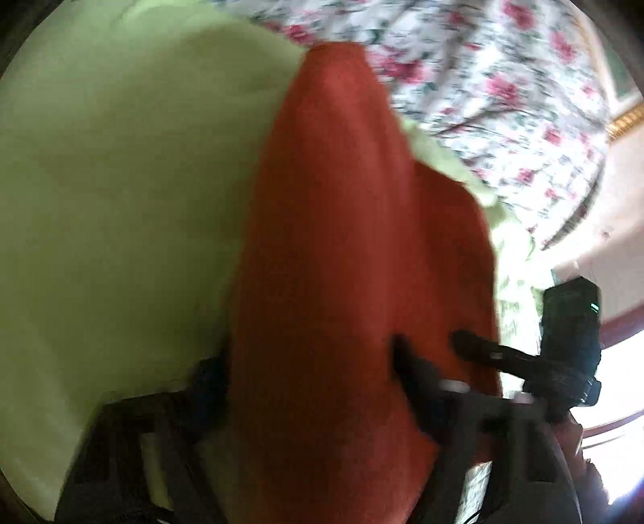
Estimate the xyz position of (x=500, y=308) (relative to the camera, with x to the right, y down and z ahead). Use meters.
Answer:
(0.271, 0.056, 0.291)

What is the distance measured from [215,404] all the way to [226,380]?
0.011 m

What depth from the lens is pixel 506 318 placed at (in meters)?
0.300

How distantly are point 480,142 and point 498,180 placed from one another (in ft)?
0.281

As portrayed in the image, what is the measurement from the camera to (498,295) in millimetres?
296

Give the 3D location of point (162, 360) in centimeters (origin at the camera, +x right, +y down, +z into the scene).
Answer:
(-7.3, 4.3, 9.6)

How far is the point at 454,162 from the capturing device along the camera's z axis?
0.765 ft

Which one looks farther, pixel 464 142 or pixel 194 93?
pixel 464 142

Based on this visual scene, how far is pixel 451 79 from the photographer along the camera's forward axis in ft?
0.498

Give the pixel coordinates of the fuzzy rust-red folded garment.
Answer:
(342, 262)

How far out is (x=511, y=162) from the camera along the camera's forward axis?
0.232m

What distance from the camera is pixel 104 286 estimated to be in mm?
84

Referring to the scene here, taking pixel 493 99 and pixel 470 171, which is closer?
pixel 493 99

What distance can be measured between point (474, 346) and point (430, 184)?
127 mm

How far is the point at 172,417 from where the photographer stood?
55 millimetres

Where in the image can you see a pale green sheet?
(121,202)

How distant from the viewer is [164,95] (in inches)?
3.56

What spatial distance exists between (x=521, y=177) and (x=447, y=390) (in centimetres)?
36.6

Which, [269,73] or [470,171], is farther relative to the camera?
[470,171]
